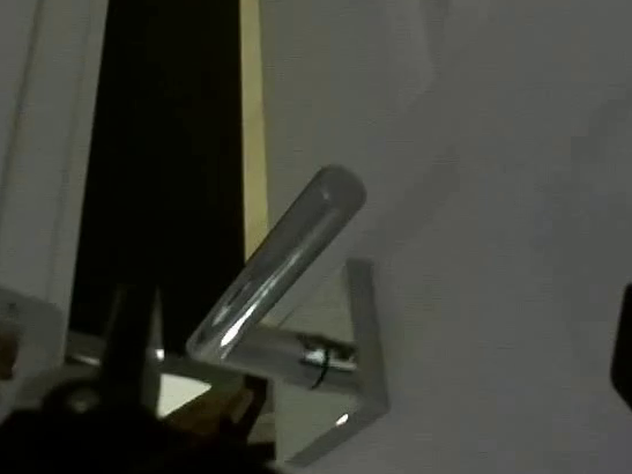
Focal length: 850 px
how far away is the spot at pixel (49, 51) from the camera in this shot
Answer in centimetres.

about 43.6 centimetres

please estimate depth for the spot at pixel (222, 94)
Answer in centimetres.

about 96.4 centimetres

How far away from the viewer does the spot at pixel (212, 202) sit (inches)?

about 34.6 inches

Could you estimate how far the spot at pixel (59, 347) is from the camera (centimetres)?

about 35.8 centimetres

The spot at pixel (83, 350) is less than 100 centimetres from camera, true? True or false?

true

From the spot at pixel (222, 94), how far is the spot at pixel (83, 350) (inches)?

about 14.2 inches

